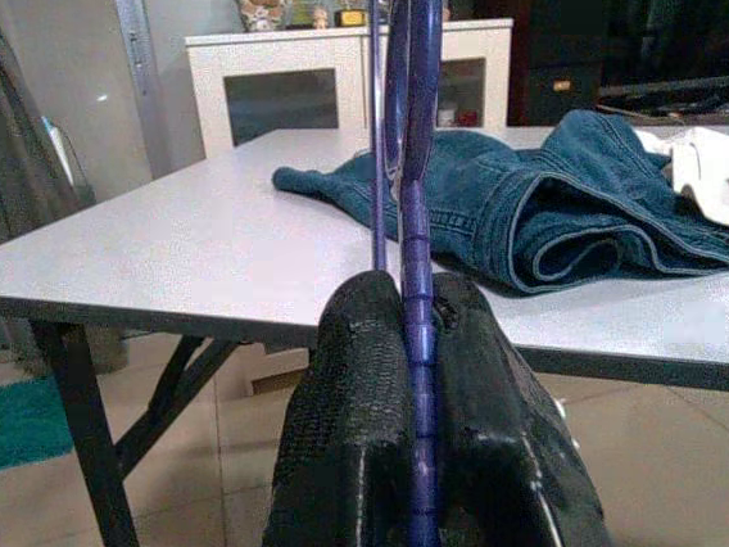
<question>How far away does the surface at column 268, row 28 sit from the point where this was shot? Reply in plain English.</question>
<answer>The surface at column 268, row 28 lies at roughly 1.352 m from the camera.</answer>
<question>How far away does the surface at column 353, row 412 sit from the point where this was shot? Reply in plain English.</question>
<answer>The surface at column 353, row 412 lies at roughly 0.061 m from the camera.</answer>
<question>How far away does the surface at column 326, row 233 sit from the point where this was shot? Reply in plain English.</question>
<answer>The surface at column 326, row 233 lies at roughly 0.448 m from the camera.</answer>
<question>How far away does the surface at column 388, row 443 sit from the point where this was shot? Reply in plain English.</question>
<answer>The surface at column 388, row 443 lies at roughly 0.058 m from the camera.</answer>
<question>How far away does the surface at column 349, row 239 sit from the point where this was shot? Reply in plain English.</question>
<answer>The surface at column 349, row 239 lies at roughly 0.431 m from the camera.</answer>
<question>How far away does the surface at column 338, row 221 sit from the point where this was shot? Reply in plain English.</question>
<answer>The surface at column 338, row 221 lies at roughly 0.475 m from the camera.</answer>
